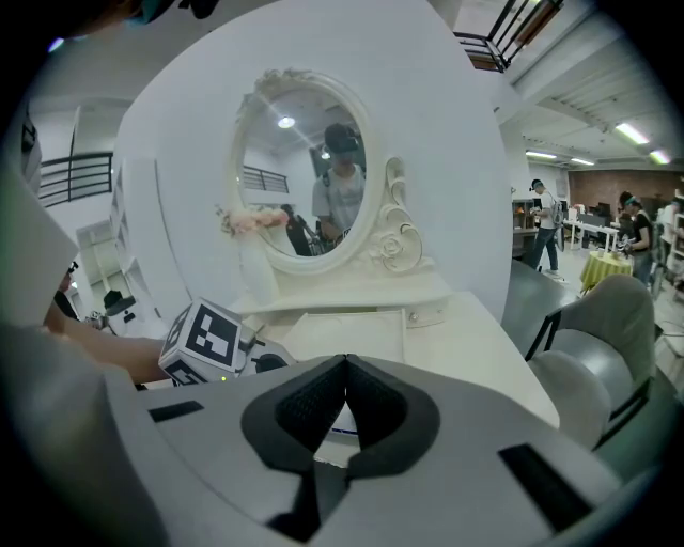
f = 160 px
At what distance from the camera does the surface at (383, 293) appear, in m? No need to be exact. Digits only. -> 0.40
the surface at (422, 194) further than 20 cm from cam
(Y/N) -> Y
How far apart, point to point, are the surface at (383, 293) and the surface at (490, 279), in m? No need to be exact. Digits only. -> 0.37
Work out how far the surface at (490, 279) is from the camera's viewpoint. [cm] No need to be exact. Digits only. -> 42
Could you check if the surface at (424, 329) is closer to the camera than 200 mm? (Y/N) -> N
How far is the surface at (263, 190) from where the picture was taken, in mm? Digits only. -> 520
